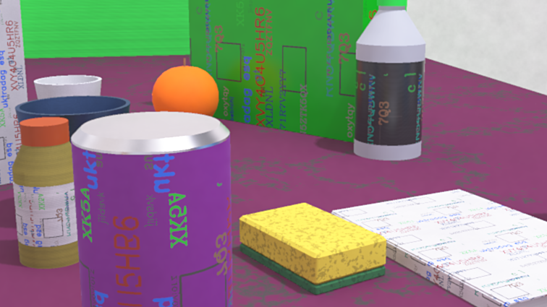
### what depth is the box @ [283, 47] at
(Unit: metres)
About 0.858m

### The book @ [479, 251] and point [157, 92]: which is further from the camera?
Point [157, 92]

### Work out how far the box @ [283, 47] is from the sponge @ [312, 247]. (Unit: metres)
About 0.456m

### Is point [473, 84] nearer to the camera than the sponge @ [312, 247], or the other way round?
The sponge @ [312, 247]

